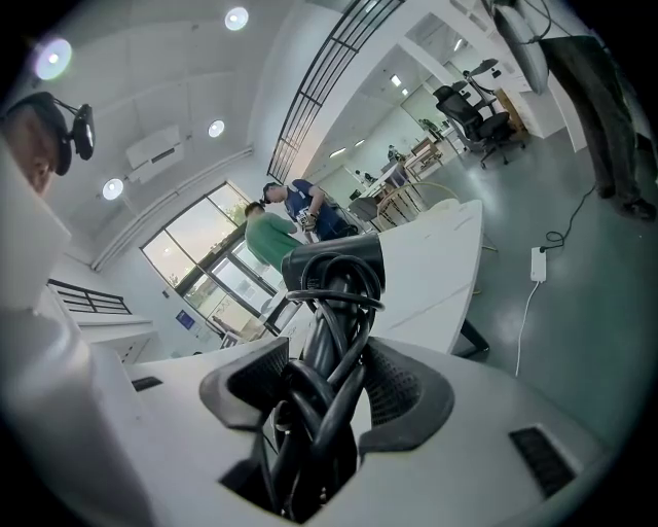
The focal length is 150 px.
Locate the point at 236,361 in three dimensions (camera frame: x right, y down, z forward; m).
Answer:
(-0.043, 0.049, 0.061)

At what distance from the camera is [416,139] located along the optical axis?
3.697 metres

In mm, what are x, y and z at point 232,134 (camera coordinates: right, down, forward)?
(-3151, -4253, 3904)

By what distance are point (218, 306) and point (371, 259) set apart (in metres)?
4.791

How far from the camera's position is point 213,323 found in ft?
11.109

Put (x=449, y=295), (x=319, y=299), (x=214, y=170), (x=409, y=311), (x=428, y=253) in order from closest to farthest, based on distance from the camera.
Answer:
(x=319, y=299), (x=449, y=295), (x=409, y=311), (x=428, y=253), (x=214, y=170)

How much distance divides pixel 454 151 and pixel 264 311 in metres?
4.909

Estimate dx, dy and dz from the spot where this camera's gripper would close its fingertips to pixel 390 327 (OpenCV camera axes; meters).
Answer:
(0.131, 0.078, 0.166)

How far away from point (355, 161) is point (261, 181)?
3.673 m

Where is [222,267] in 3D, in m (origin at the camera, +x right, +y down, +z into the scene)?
(-3.011, 0.210, 4.022)

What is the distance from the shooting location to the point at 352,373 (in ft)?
0.258

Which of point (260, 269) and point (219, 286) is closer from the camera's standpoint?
point (219, 286)

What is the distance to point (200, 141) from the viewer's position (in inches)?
125.63

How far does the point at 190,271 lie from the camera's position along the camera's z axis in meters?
3.531

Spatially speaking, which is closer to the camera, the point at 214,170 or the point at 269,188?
the point at 269,188

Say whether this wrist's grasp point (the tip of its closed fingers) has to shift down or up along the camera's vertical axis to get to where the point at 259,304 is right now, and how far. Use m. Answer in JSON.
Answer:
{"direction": "down", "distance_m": 1.240}

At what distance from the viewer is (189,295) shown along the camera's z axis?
3344 millimetres

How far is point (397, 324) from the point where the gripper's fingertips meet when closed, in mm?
223

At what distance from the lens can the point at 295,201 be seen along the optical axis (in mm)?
1465

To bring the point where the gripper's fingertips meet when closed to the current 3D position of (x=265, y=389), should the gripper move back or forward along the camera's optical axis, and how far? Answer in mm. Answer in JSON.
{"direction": "back", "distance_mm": 37}

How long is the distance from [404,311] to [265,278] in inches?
187.12

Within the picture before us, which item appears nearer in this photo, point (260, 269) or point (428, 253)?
point (428, 253)

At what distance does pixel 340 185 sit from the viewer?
5.975m

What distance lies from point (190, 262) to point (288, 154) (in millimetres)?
4462

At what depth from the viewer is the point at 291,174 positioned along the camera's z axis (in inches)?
194.51

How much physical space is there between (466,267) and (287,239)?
4.168 ft

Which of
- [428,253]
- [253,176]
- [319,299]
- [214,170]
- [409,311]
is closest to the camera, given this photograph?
[319,299]
